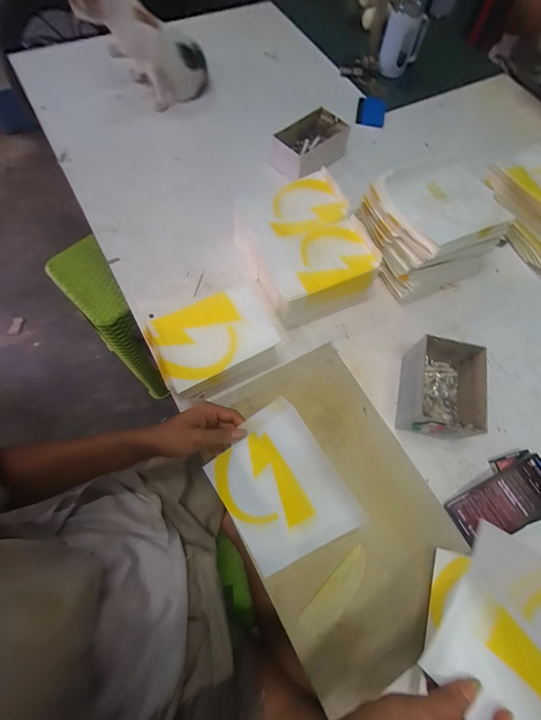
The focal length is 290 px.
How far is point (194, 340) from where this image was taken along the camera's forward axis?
0.461 m

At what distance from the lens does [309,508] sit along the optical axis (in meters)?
0.359

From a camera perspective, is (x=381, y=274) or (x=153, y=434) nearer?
(x=153, y=434)

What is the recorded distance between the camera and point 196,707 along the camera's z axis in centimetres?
37.5

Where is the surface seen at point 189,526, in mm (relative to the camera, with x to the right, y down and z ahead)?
(-139, 295, 474)

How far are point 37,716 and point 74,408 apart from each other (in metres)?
1.128

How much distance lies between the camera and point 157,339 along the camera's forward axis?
17.97 inches

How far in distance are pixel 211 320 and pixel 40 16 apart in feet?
5.564

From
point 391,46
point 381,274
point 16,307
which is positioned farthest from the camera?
point 16,307

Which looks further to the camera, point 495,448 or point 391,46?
point 391,46

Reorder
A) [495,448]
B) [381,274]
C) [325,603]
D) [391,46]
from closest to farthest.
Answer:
1. [325,603]
2. [495,448]
3. [381,274]
4. [391,46]

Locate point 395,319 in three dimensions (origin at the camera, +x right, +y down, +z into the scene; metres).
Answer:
(0.242, -0.071, 0.551)

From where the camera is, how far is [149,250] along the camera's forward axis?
61.5 cm

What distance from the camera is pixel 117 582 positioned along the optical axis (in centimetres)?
37.6

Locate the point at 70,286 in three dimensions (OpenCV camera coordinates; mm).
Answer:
(-531, -185, 808)

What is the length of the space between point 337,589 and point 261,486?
17.6 cm

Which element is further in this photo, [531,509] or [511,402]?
[511,402]

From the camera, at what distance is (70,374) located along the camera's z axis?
3.993 ft

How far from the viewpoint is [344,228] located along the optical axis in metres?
0.506

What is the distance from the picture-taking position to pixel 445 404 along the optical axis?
454 mm

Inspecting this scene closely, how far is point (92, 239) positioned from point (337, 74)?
2.692ft

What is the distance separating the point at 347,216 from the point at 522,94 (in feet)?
2.448

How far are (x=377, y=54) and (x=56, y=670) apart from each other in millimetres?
1338
